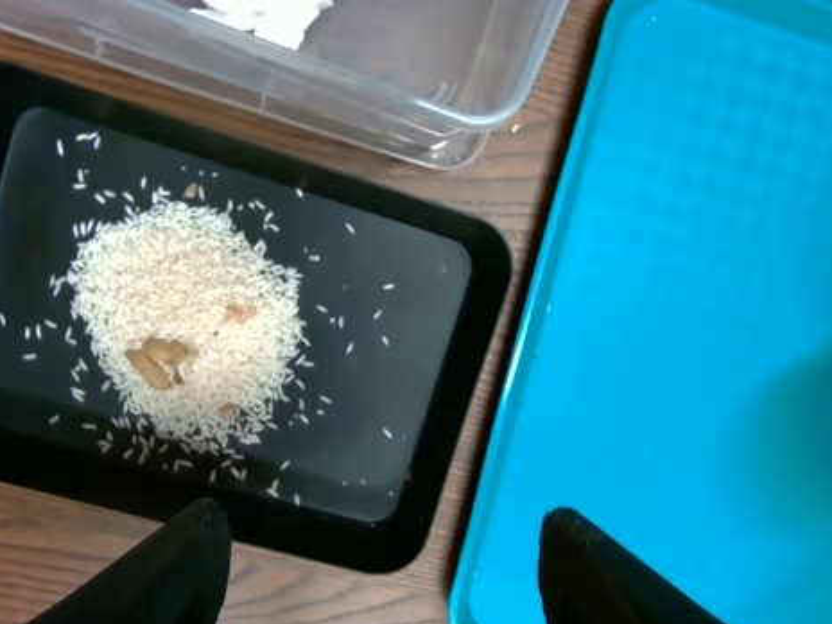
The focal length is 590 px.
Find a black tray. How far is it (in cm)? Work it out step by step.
Position in the image: (0, 205)
Edges: (140, 513), (238, 142)
Span in the image = √((238 - 140)² + (513 - 142)²) = 384 px
True span ≈ 19.6 cm
Distance = focal length · true span / span in the image = 590 · 19.6 / 384 = 30.1 cm
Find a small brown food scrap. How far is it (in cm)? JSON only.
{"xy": [147, 368], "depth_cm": 30.5}
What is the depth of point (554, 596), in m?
0.088
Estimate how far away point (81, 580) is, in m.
0.317
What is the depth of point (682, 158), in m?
0.326
